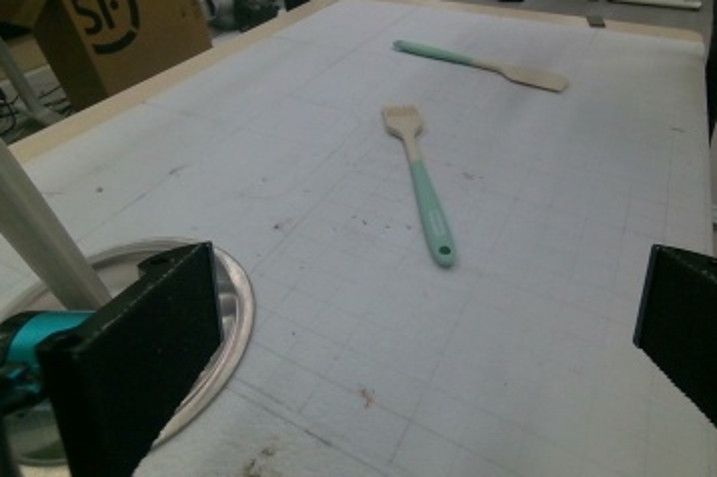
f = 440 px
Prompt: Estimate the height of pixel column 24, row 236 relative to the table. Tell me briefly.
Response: Its height is 0.079 m.

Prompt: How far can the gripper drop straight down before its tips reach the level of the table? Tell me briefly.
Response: The tips are 0.112 m up.

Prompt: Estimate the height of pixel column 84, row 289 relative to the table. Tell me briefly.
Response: It's 0.043 m up.

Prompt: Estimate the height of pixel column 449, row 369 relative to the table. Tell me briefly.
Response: It's 0.000 m up.

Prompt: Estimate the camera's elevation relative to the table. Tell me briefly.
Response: It's 0.196 m up.

